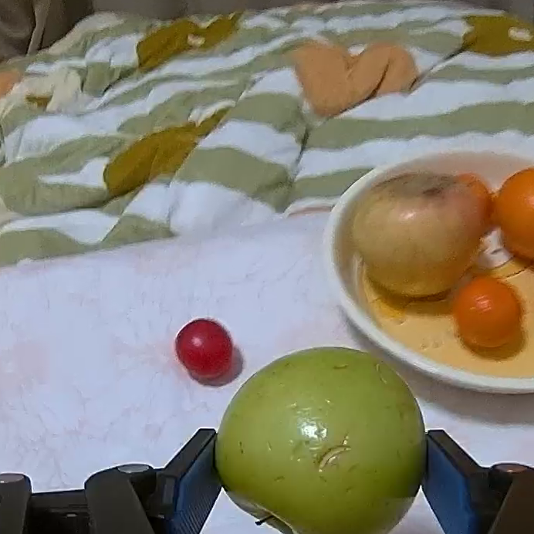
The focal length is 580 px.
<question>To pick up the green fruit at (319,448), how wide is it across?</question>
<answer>0.046 m</answer>
